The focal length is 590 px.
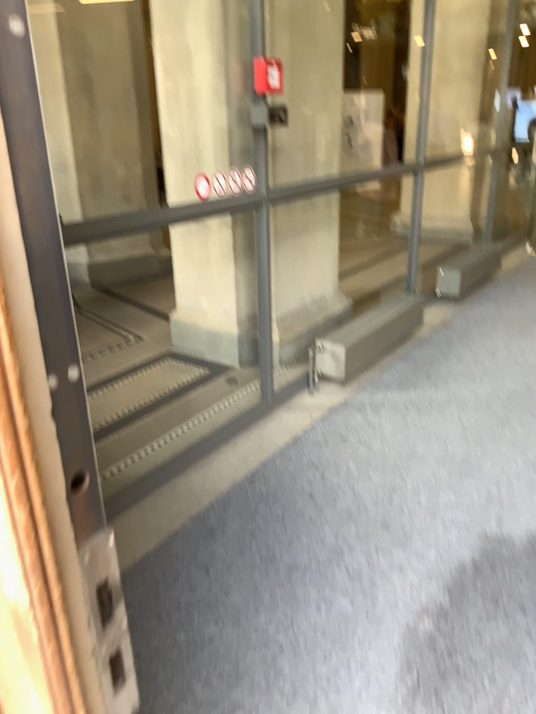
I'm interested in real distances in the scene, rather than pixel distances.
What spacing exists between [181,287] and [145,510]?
1886mm

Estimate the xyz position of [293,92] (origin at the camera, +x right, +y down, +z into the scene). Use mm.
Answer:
(144, -1580, 3557)

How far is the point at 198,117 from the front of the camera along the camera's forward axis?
11.5 ft

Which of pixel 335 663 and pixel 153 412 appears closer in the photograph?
pixel 335 663

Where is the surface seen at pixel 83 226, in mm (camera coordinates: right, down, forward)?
(-654, -455, 2088)

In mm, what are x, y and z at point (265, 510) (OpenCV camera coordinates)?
(-16, 641, 2441)

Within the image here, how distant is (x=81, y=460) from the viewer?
19.1 inches

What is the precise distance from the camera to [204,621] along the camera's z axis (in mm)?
1900

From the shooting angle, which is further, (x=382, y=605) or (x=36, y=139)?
(x=382, y=605)

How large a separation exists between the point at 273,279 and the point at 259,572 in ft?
6.84

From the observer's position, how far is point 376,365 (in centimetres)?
383

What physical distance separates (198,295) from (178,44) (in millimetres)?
1490

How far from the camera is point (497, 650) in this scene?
178 cm

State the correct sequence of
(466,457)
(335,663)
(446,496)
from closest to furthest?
(335,663) → (446,496) → (466,457)

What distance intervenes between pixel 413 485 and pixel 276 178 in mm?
1958

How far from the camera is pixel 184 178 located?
3684mm

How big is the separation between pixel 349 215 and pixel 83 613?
4503mm

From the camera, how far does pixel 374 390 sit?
3.49 m

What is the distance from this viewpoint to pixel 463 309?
497 centimetres

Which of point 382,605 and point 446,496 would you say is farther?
point 446,496

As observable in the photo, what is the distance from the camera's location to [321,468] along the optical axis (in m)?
2.72

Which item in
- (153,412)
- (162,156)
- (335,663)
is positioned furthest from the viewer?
(162,156)

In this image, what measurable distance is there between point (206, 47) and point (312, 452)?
2.34 metres
